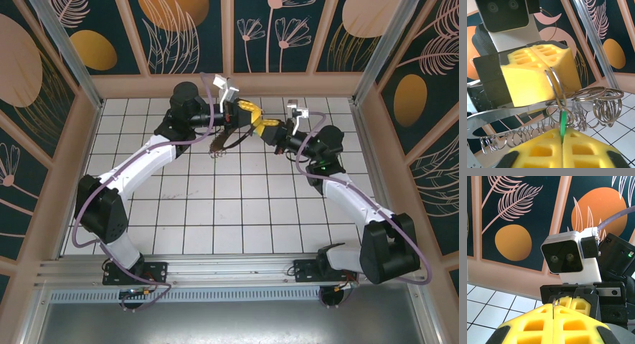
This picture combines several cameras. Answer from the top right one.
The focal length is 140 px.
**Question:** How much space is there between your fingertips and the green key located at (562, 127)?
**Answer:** 1.4 cm.

